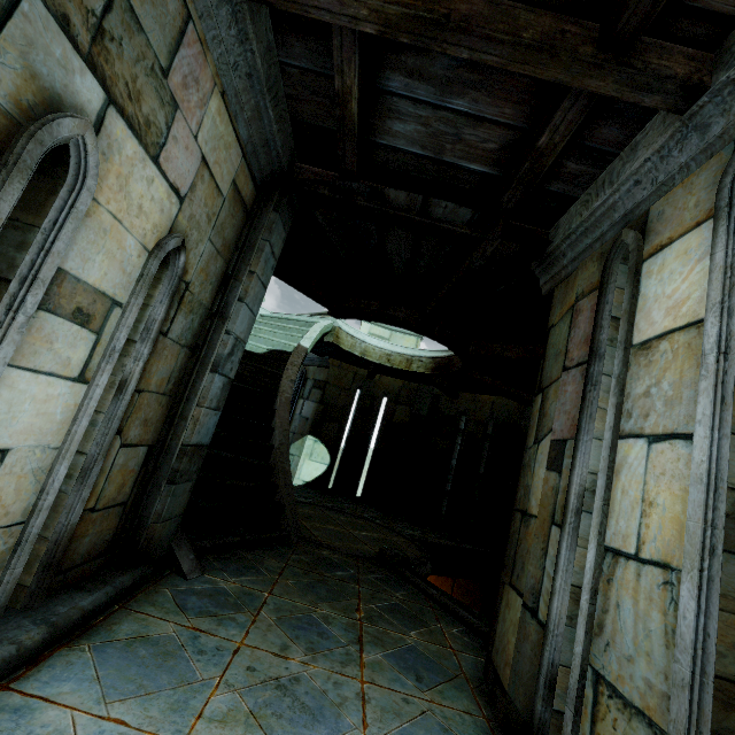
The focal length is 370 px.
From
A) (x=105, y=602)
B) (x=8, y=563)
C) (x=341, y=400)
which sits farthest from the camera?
(x=341, y=400)

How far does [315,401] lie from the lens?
1208 cm

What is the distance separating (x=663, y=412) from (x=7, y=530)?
3599 mm

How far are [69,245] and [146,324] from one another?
827 mm

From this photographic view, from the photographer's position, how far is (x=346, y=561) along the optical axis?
5.38 m

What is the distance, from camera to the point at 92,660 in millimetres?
2158

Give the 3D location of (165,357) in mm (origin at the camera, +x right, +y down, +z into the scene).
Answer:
(-1624, -79, 2961)

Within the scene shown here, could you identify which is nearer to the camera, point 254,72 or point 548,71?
point 548,71

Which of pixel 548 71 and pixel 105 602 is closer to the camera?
pixel 548 71

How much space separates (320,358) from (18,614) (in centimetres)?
1045

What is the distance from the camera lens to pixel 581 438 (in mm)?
2615

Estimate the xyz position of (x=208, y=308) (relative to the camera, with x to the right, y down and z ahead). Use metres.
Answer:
(-1.48, -0.55, 3.42)

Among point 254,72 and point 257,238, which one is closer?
point 254,72

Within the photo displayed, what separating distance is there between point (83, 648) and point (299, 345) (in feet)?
21.0

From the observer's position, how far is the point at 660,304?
228 cm

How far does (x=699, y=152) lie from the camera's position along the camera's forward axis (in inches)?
89.3

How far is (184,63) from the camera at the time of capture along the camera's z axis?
2.25 meters

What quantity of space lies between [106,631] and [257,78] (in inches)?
162

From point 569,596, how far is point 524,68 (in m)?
3.34

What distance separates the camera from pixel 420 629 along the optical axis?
384 centimetres

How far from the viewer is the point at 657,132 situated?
2.52 meters

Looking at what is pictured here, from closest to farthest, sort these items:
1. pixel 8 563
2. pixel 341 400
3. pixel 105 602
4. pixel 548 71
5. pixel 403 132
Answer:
pixel 8 563, pixel 548 71, pixel 105 602, pixel 403 132, pixel 341 400

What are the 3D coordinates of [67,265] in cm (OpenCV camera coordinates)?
(-152, -51, 186)
